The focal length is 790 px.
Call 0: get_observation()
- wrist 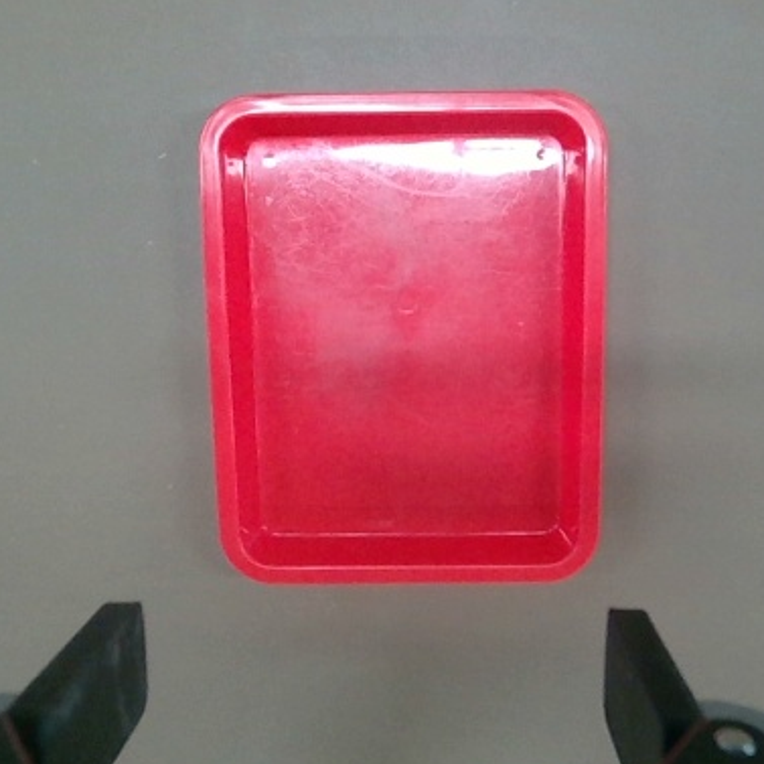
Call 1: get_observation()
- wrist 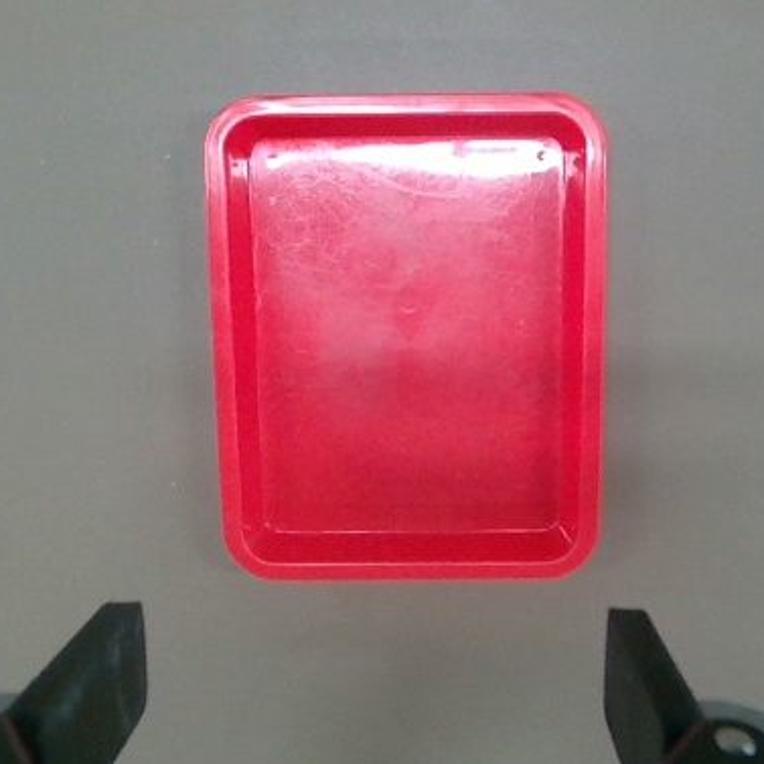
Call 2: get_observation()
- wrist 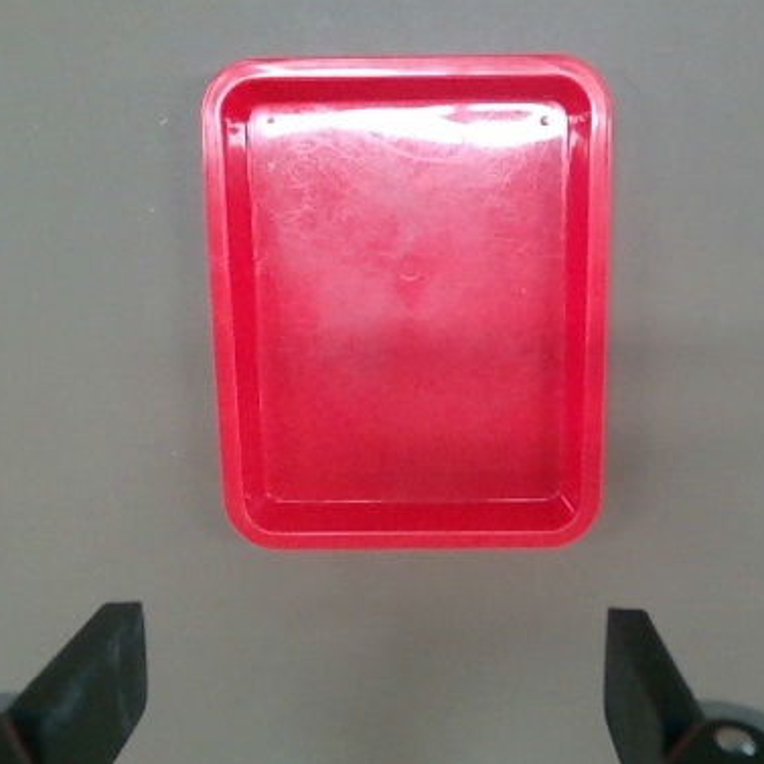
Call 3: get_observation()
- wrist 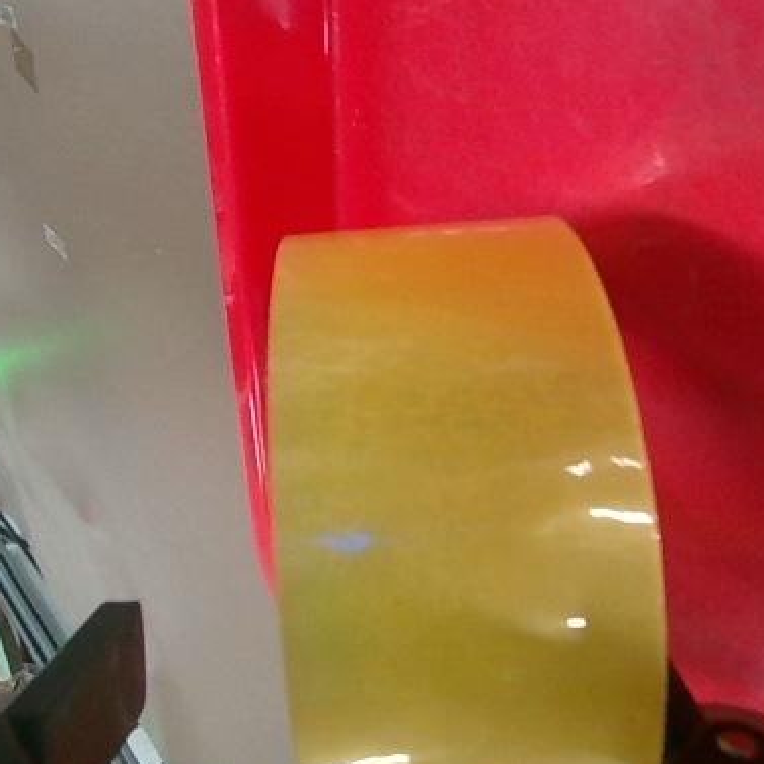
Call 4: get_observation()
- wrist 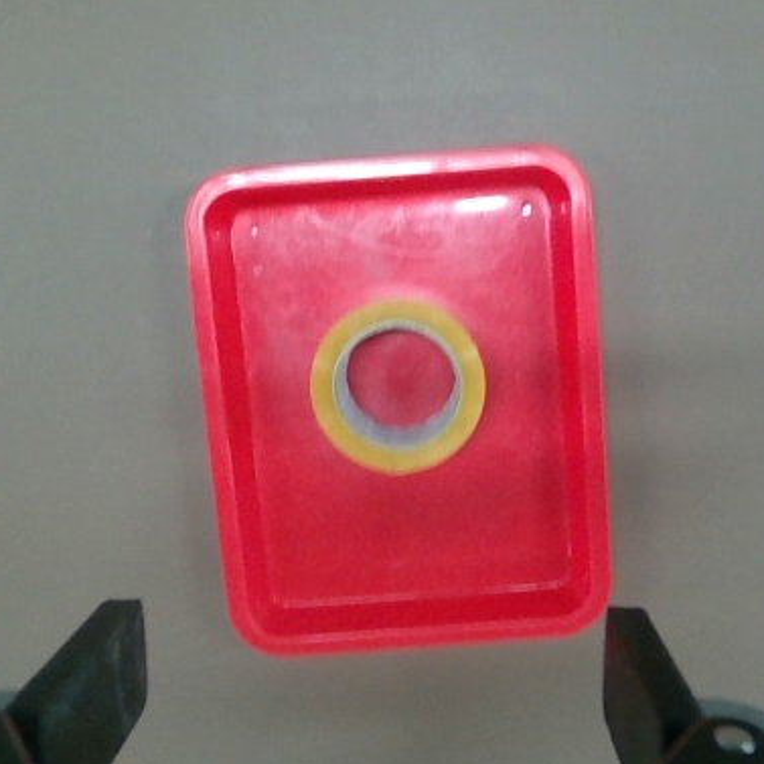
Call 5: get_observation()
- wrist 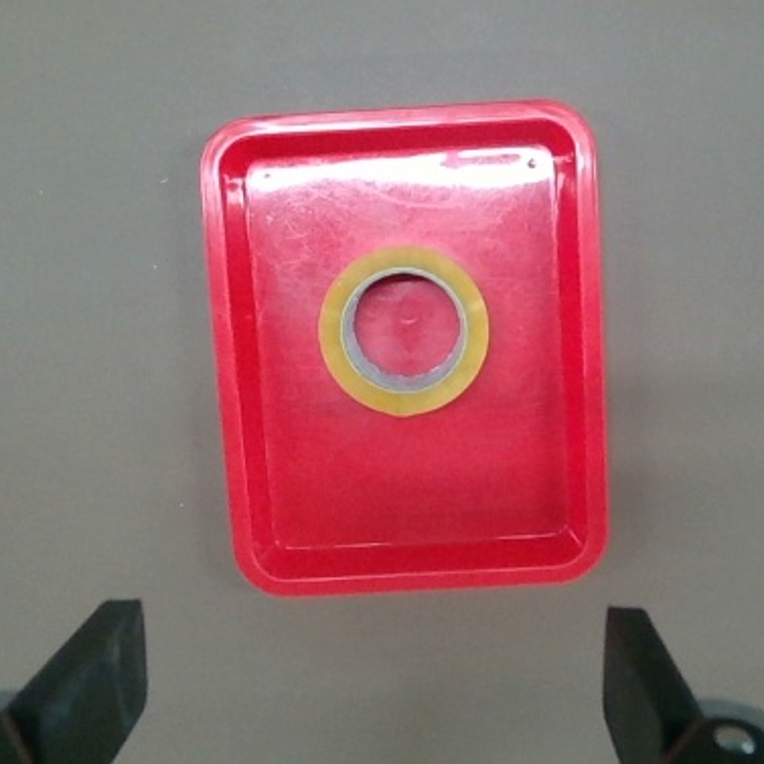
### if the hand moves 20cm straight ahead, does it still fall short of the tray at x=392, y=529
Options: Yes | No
Yes

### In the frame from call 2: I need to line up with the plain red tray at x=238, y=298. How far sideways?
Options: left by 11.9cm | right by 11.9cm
left by 11.9cm

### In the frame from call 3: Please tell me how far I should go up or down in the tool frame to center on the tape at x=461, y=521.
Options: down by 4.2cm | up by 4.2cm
up by 4.2cm

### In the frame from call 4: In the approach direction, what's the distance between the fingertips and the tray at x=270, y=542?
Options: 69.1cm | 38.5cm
38.5cm

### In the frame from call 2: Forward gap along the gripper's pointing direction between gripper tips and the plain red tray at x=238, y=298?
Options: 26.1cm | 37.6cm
37.6cm

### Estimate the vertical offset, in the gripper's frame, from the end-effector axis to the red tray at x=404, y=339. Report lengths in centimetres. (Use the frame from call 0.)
Up by 1.5cm.

